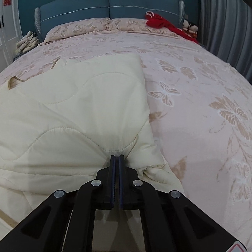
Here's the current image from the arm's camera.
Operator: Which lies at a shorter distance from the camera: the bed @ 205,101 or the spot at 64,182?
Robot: The spot at 64,182.
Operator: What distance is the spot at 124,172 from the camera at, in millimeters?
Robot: About 89 mm.
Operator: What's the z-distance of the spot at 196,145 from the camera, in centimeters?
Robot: About 13.7 cm.
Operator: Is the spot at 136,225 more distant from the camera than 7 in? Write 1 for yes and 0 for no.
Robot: 0
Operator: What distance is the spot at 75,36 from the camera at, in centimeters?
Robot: About 80.7 cm.
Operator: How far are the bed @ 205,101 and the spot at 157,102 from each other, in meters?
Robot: About 0.116 m.
